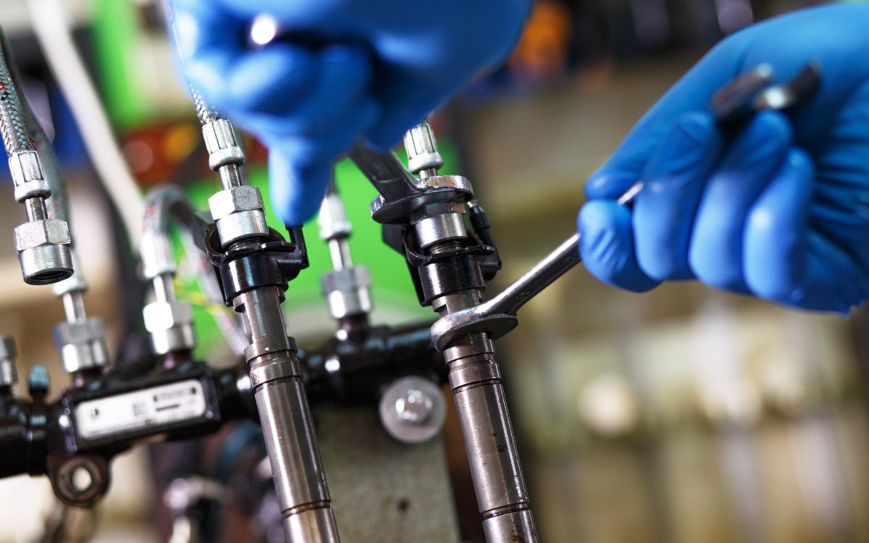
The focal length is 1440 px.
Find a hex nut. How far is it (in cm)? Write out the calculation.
Position in the image: (40, 234)
Edges: (14, 236), (69, 230)
Size in the image = sqrt((69 - 14)^2 + (236 - 230)^2) = 55 px
Physical size: about 1.9 cm
Distance = focal length * physical size / size in the image = 1440 * 1.9 / 55 = 49.7 cm
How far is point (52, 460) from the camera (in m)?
0.552
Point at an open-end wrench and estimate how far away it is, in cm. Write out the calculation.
Position in the image: (568, 251)
Edges: (440, 350), (813, 64)
Size in the image = sqrt((813 - 440)^2 + (350 - 64)^2) = 470 px
Physical size: about 15.8 cm
Distance = focal length * physical size / size in the image = 1440 * 15.8 / 470 = 48.4 cm
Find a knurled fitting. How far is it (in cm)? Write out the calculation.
Position in the image: (422, 149)
Edges: (417, 124), (429, 174)
Size in the image = sqrt((429 - 417)^2 + (174 - 124)^2) = 51 px
Physical size: about 1.8 cm
Distance = focal length * physical size / size in the image = 1440 * 1.8 / 51 = 50.8 cm
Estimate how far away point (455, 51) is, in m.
0.404
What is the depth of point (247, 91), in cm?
39.6
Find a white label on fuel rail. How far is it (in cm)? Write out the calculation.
Position in the image: (140, 409)
Edges: (77, 422), (204, 395)
Size in the image = sqrt((204 - 77)^2 + (422 - 395)^2) = 130 px
Physical size: about 5.0 cm
Distance = focal length * physical size / size in the image = 1440 * 5.0 / 130 = 55.4 cm
